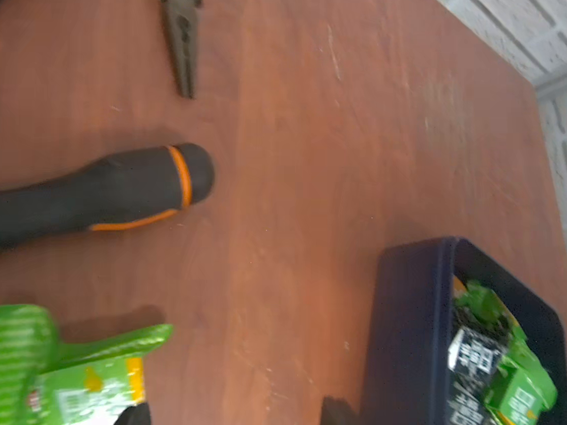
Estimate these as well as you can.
> Should you shift left or right to be lined up with the black-and-orange screwdriver handle seen at (x=75, y=207)?
left
> Need depth of the black-and-orange screwdriver handle seen at (x=75, y=207) from the camera. A rough figure will do.
15 centimetres
